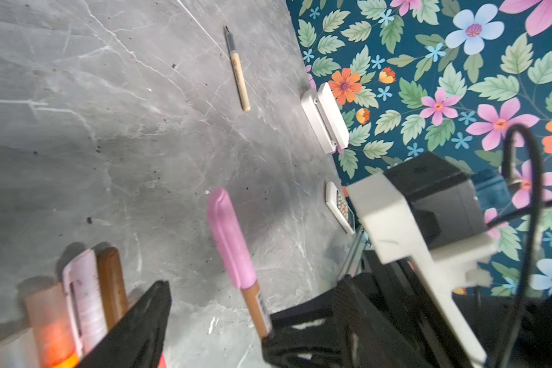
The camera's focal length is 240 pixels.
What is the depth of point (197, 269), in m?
0.217
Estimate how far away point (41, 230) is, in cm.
14.1
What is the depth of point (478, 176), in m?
0.105
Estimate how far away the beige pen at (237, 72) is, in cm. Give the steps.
Physical span ≈ 12.4 cm
Edges: (227, 27), (247, 111)
Span in pixels = √((247 - 227)² + (111 - 27)²) = 86 px
Distance = focal length × physical span / span in pixels = 240 × 12.4 / 86 = 34.6 cm
